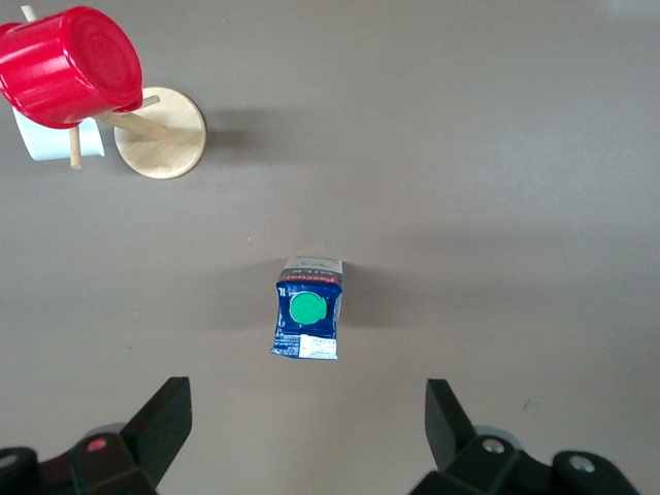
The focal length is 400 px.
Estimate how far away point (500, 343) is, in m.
0.613
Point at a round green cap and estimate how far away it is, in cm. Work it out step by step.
Location: (307, 308)
Opposite edges: (290, 308), (326, 308)
Span in pixels = 326 - 290 = 36 px
Real span ≈ 3.6 cm
Depth = focal length * real span / span in pixels = 400 * 3.6 / 36 = 40.0 cm
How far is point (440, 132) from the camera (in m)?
0.569
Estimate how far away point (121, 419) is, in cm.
62.3
